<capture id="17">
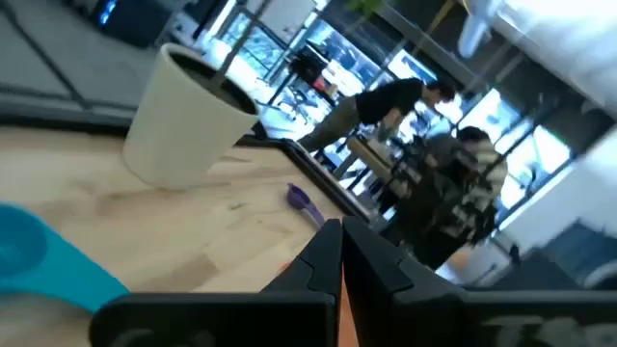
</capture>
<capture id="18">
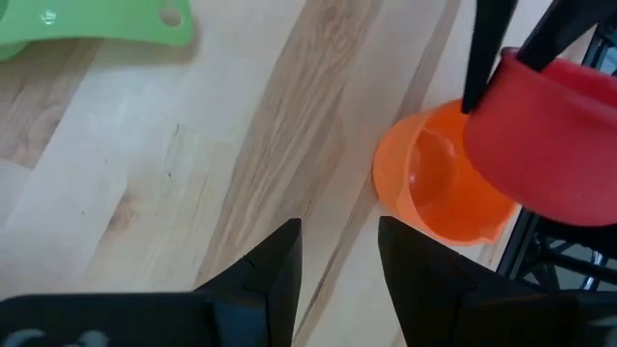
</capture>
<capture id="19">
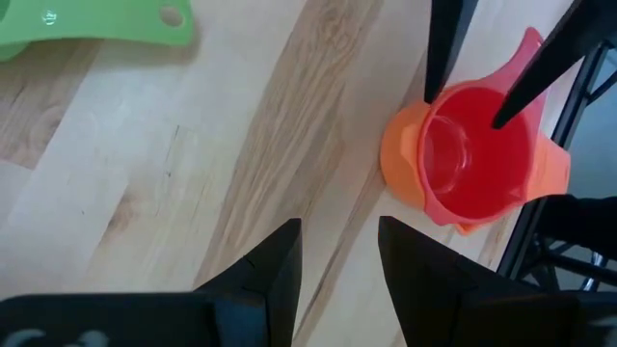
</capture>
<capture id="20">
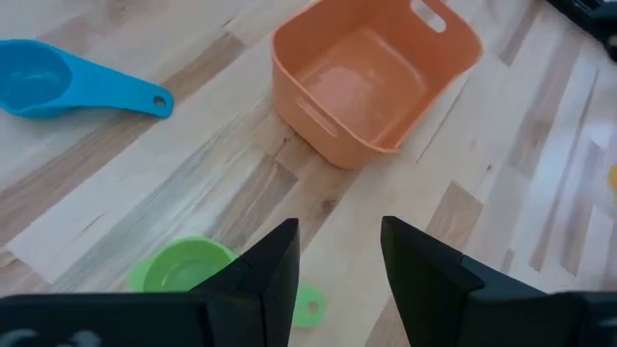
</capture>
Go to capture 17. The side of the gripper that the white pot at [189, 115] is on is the left.
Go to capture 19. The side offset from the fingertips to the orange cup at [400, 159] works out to 4.2 cm right.
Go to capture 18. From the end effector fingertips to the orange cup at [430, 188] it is 14.9 cm.
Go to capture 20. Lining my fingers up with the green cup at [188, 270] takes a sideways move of 10.4 cm left.
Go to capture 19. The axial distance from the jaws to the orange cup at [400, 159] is 8.1 cm.
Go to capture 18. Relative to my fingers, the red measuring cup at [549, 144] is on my right.
